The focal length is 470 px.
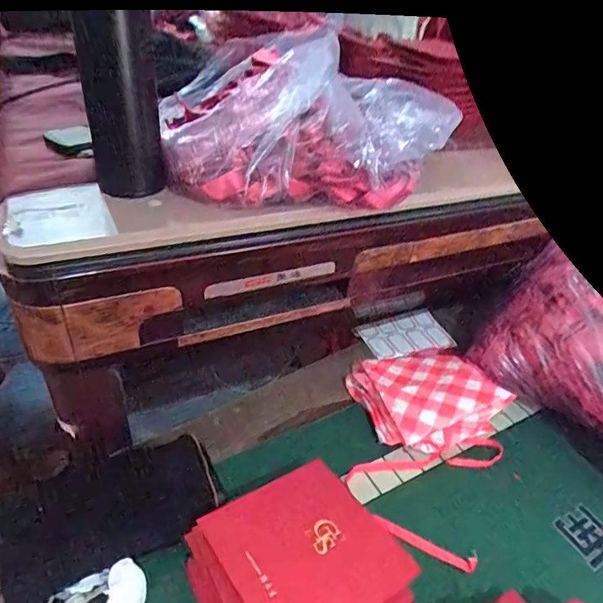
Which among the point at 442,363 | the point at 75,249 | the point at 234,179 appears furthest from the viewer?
the point at 442,363

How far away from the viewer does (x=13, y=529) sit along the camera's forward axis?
2.933 feet

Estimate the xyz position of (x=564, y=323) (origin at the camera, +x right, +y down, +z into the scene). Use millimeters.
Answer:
(315, 26, 566)

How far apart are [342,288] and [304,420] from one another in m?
0.179

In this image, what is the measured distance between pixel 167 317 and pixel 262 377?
20.2 centimetres

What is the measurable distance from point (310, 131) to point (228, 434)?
0.361 meters

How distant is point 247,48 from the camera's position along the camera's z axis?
23.37 inches

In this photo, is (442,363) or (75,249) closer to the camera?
(75,249)

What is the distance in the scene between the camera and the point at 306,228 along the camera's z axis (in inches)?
18.72

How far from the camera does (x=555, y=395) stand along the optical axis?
57.5 cm

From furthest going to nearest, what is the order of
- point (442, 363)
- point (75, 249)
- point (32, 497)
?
point (32, 497) > point (442, 363) > point (75, 249)

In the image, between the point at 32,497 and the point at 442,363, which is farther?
the point at 32,497

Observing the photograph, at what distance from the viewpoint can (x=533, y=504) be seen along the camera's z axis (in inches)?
20.38

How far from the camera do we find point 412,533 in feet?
1.545

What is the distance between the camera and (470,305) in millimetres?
691

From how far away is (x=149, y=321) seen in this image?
45.0 cm

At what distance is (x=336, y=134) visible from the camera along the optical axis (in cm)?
44.9

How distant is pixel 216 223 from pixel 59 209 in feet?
0.473

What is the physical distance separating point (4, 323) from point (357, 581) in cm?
63.5

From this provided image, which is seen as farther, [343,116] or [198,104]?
[198,104]

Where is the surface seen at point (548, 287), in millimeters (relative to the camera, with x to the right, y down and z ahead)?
(319, -18, 610)

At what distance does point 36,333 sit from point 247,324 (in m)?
0.197

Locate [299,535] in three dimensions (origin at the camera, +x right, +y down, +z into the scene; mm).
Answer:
(-1, 202, 409)
